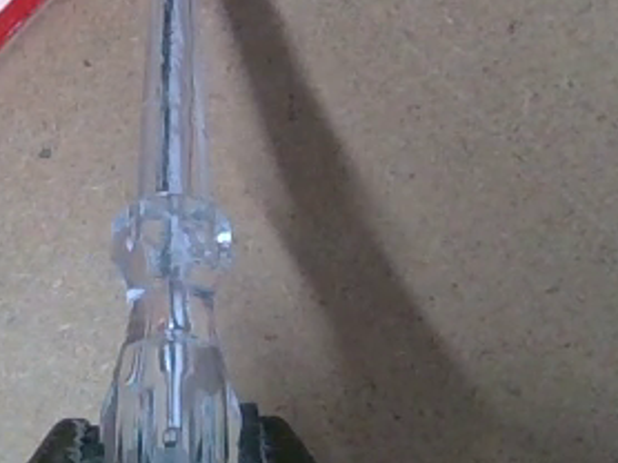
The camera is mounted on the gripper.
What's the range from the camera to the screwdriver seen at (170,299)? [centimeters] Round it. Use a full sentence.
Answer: Along the camera's viewing axis, the screwdriver seen at (170,299) is 9 cm out.
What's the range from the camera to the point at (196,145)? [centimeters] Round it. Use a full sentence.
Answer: Along the camera's viewing axis, the point at (196,145) is 10 cm out.
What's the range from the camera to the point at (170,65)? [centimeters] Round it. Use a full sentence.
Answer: Along the camera's viewing axis, the point at (170,65) is 10 cm out.
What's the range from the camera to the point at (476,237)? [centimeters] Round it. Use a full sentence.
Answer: Along the camera's viewing axis, the point at (476,237) is 12 cm out.
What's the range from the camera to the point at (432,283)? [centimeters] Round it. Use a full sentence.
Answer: Along the camera's viewing axis, the point at (432,283) is 12 cm out.
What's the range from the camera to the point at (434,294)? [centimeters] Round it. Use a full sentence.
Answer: Along the camera's viewing axis, the point at (434,294) is 12 cm out.
